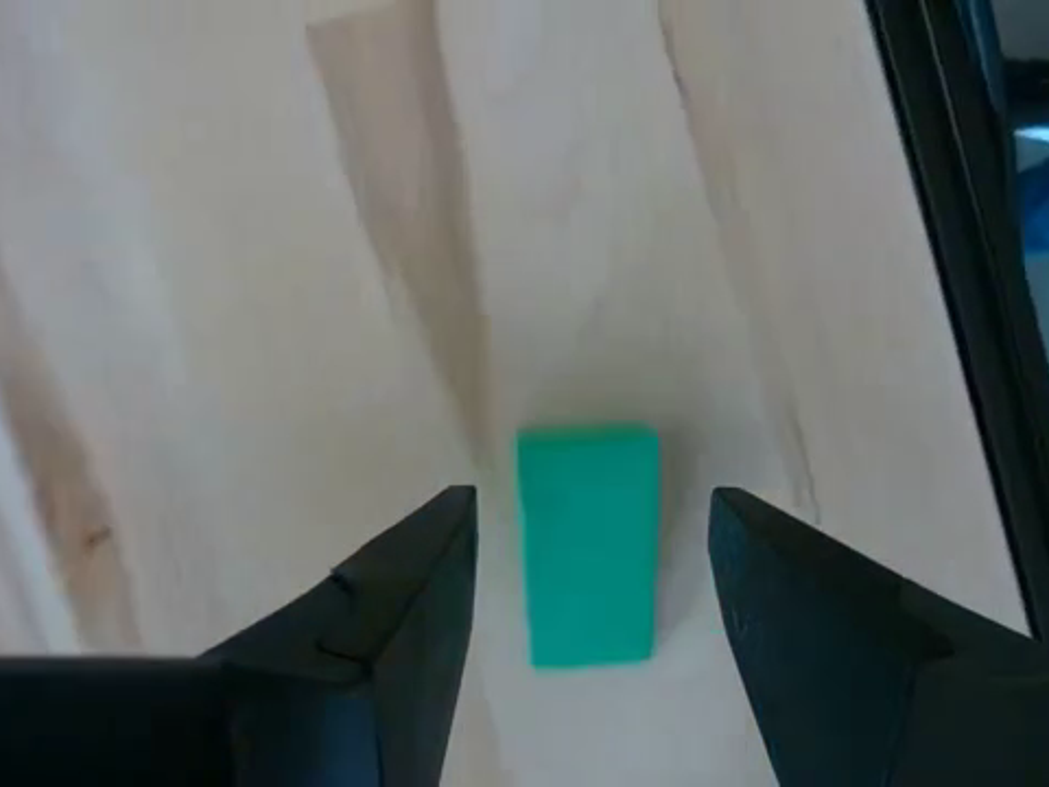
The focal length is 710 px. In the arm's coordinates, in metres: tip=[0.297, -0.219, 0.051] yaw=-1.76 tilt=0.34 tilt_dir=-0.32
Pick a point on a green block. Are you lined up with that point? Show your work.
Green block: pixel (588, 591)
Spot straight below the gripper: (578, 486)
Offset right in the picture ≈ 0.003 m
Offset up in the picture ≈ -0.024 m
Picture right, in the arm's axes = (cos(yaw), sin(yaw)) = (cos(-1.76), sin(-1.76)) = (-0.188, -0.982)
Picture up, in the arm's axes = (-sin(yaw), cos(yaw)) = (0.982, -0.188)
Move = offset right × picture right + offset up × picture up = 0.003 × (-0.188, -0.982) + (-0.024) × (0.982, -0.188) = (-0.024, 0.002) m
Goal = tip + move = (0.297, -0.219) + (-0.024, 0.002) = (0.273, -0.217) m
Distance to move = √((-0.024)² + 0.002²) = 0.024 m
Lined up (within 0.02 m)? 0.024 ≥ 0.02, so no
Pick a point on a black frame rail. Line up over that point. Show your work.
Black frame rail: pixel (962, 285)
Spot straight below the gripper: (578, 486)
Offset right in the picture ≈ 0.100 m
Offset up in the picture ≈ 0.048 m
Picture right, in the arm's axes = (cos(yaw), sin(yaw)) = (cos(-1.76), sin(-1.76)) = (-0.188, -0.982)
Picture up, in the arm's axes = (-sin(yaw), cos(yaw)) = (0.982, -0.188)
Move = offset right × picture right + offset up × picture up = 0.100 × (-0.188, -0.982) + 0.048 × (0.982, -0.188) = (0.028, -0.107) m
Goal = tip + move = (0.297, -0.219) + (0.028, -0.107) = (0.325, -0.326) m
Distance to move = √(0.028² + (-0.107)²) = 0.111 m
Already lined up (within 0.02 m)? 0.111 ≥ 0.02, so no
